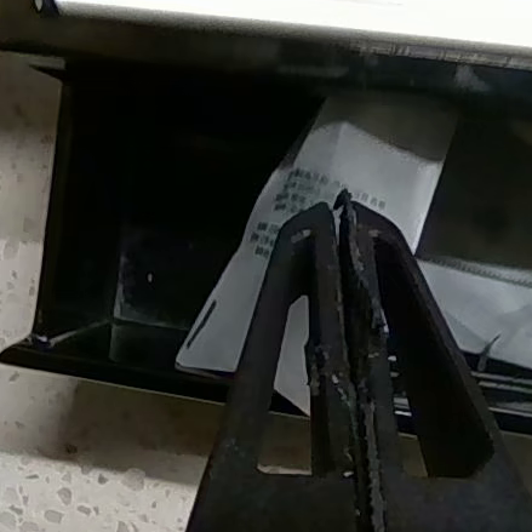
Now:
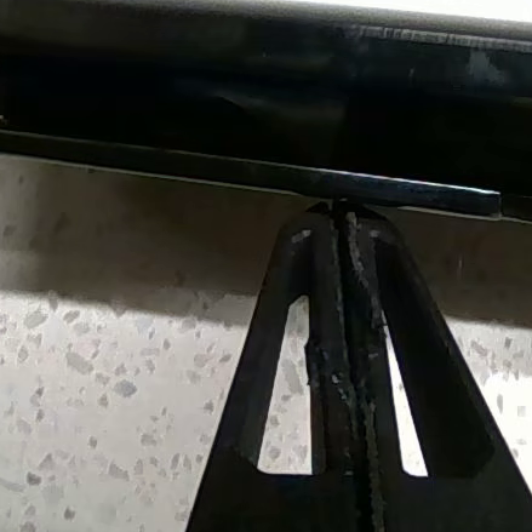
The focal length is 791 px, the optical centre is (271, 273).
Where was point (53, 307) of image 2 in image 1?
hidden
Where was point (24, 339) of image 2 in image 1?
hidden
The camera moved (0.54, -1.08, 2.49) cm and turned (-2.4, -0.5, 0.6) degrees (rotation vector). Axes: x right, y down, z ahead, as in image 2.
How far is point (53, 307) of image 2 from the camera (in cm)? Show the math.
In image 1: hidden, so can't triangulate
Depth by eye ≈ 18.3 cm
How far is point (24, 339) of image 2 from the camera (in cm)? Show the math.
In image 1: hidden, so can't triangulate
Depth by eye ≈ 18.4 cm
